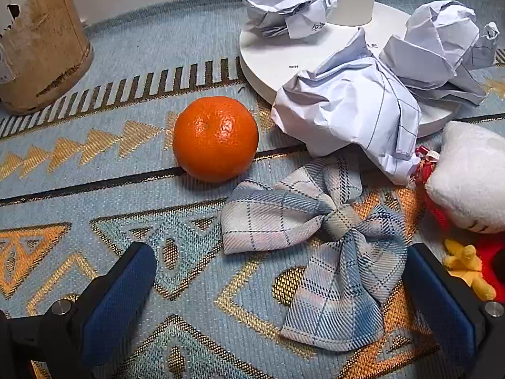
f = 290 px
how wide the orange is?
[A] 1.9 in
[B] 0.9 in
[A]

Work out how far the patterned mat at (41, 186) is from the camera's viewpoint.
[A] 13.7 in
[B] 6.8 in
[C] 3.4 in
[B]

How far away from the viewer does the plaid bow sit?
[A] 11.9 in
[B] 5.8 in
[B]

